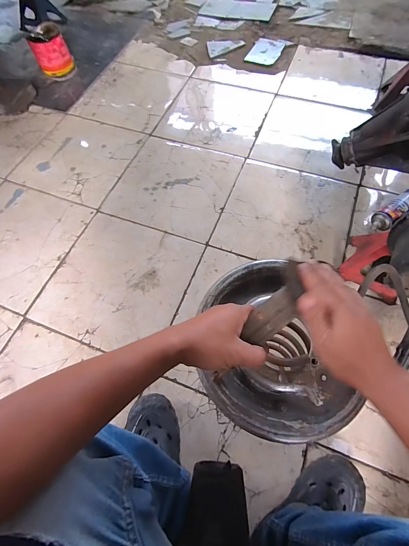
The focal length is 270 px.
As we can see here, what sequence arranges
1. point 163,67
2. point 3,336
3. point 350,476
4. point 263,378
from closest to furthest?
point 263,378 → point 350,476 → point 3,336 → point 163,67

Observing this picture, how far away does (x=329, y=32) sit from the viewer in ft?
4.291

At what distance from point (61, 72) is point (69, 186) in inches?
28.20

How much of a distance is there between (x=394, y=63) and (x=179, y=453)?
5.516 ft

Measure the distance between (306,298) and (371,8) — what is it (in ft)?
5.977

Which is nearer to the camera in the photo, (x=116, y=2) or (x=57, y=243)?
(x=57, y=243)

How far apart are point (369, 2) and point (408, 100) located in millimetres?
1291

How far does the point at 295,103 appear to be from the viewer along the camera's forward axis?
112.3 cm

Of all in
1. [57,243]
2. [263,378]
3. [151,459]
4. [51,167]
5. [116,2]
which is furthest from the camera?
[116,2]

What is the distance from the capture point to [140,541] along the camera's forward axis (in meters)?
0.283

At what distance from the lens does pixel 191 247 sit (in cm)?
84.9

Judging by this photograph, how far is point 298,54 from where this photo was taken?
1251mm

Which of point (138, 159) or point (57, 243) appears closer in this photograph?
point (57, 243)

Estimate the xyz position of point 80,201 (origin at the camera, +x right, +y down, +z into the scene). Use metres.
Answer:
(-0.433, -0.248, 0.946)

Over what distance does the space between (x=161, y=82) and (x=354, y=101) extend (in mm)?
835

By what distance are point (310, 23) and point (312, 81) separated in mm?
455

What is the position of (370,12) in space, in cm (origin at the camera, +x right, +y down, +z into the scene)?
(81.1, -127.0, 132.5)

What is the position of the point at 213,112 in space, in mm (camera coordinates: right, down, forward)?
(38, -671, 1134)

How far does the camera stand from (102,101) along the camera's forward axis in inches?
45.57

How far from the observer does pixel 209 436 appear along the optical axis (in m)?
0.631

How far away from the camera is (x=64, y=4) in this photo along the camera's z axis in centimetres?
156.2

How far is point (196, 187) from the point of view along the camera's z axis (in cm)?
94.8

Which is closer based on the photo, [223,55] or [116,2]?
[223,55]
